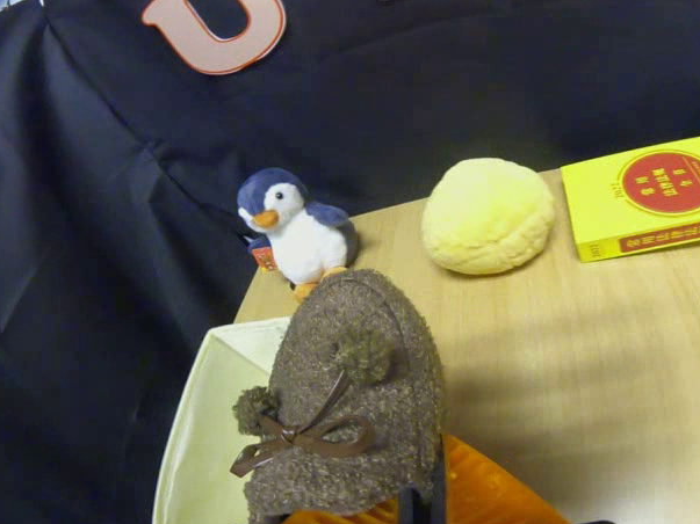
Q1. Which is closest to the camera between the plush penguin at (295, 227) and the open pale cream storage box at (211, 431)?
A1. the open pale cream storage box

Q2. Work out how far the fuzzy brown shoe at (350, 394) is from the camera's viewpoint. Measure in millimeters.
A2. 130 mm

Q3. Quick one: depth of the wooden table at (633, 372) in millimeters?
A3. 284 mm

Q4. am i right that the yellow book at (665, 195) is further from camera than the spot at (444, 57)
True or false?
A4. false

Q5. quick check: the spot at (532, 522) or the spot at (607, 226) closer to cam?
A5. the spot at (532, 522)

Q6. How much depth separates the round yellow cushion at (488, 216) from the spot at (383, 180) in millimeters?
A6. 379 mm

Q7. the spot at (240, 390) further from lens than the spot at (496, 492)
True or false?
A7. true

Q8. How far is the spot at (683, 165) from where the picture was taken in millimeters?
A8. 349 mm

